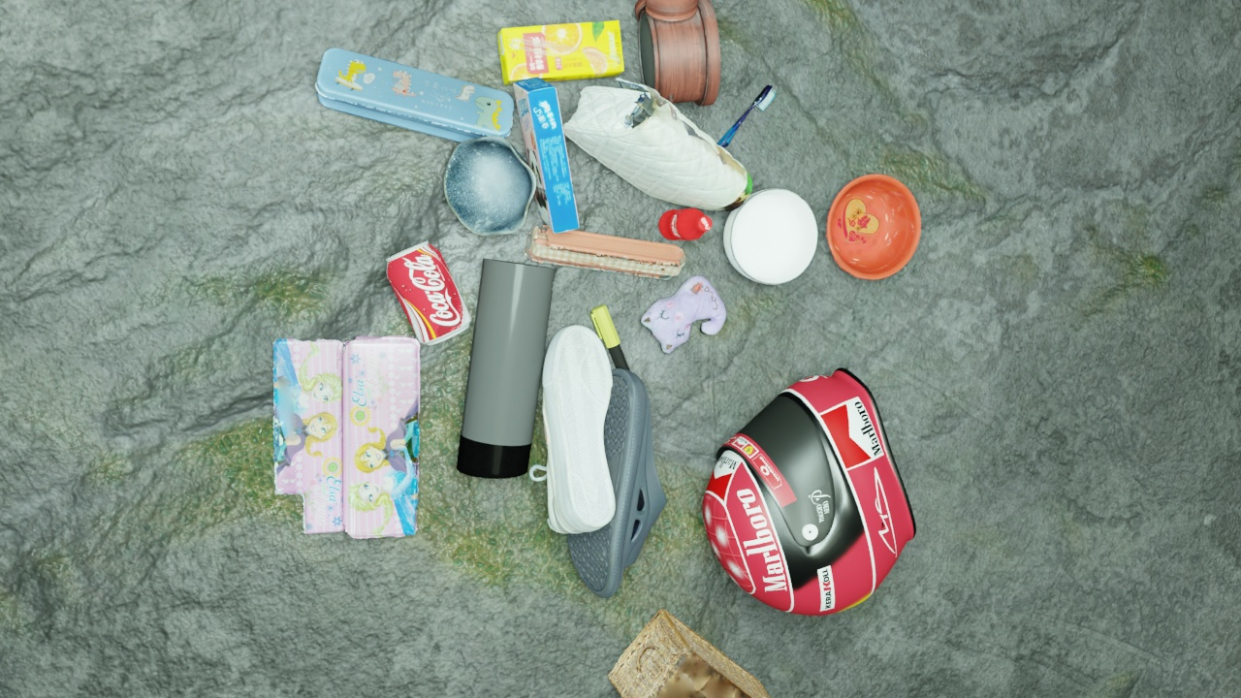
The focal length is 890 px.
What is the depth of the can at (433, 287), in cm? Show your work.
Edges: (405, 249), (449, 339)
Actual span across the view ≈ 11.1 cm
Apparent span = √((449 - 405)² + (339 - 249)²) = 100 px
Distance = focal length × actual span / apparent span = 890 × 11.1 / 100 = 98.8 cm
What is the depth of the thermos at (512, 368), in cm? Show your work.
Edges: (519, 263), (491, 477)
Actual span across the view ≈ 24.6 cm
Apparent span = √((519 - 491)² + (477 - 263)²) = 216 px
Distance = focal length × actual span / apparent span = 890 × 24.6 / 216 = 101.4 cm
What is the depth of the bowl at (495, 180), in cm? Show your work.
Edges: (488, 136), (488, 236)
Actual span across the view ≈ 11.0 cm
Apparent span = 236 - 136 = 100 px
Distance = focal length × actual span / apparent span = 890 × 11.0 / 100 = 97.9 cm
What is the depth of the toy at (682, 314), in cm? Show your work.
Edges: (654, 337), (717, 293)
Actual span across the view ≈ 9.3 cm
Apparent span = √((717 - 654)² + (337 - 293)²) = 77 px
Distance = focal length × actual span / apparent span = 890 × 9.3 / 77 = 107.5 cm
